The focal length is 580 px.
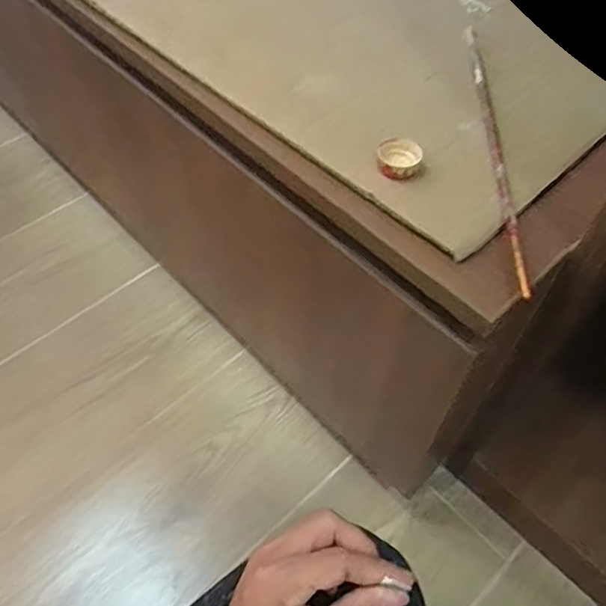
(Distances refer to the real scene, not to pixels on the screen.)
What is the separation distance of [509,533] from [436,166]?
1.476 ft

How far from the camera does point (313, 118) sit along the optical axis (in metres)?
0.44

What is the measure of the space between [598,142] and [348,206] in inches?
7.89

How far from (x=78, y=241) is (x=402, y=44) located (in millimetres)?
591

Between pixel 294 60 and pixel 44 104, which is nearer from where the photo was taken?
pixel 294 60

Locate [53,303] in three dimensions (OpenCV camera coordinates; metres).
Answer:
(-0.352, 0.001, 0.822)

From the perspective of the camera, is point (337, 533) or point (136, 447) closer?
point (337, 533)

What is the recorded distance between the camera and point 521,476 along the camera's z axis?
65.6 centimetres

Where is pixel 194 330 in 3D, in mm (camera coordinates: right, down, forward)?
(-150, 38, 804)

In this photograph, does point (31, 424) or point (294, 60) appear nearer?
point (294, 60)

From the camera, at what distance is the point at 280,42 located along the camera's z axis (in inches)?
19.63

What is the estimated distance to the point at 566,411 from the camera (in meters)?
0.65

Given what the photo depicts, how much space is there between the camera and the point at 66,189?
953mm

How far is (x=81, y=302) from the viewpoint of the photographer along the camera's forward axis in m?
0.82

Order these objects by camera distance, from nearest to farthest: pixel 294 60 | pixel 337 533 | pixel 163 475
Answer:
pixel 337 533 → pixel 294 60 → pixel 163 475

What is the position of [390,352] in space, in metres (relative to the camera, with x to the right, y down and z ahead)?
(0.071, 0.040, 0.472)

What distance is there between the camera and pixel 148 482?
2.228 feet

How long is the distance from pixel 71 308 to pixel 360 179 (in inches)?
22.02

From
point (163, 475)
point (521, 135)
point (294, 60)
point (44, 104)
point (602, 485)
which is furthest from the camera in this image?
point (44, 104)

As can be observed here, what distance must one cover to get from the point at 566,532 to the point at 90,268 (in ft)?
2.31

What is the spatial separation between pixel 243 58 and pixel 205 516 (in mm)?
478

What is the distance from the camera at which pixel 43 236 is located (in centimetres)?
89.5

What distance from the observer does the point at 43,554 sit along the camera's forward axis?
63.3 cm
